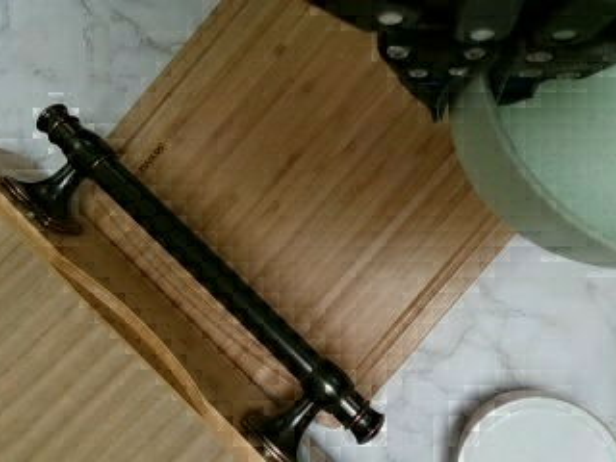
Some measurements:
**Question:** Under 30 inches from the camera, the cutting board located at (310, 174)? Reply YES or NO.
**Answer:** YES

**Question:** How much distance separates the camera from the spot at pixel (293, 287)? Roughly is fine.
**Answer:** 19 inches

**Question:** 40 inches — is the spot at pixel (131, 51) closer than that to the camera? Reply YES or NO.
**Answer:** YES

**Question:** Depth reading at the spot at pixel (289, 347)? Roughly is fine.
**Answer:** 16 inches

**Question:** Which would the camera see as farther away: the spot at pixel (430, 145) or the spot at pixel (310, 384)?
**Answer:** the spot at pixel (430, 145)

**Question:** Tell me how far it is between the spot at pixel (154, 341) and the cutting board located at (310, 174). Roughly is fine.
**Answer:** 7 inches

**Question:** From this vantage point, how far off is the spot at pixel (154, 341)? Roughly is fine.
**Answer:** 15 inches

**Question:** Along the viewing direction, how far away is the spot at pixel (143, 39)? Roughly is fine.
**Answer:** 20 inches

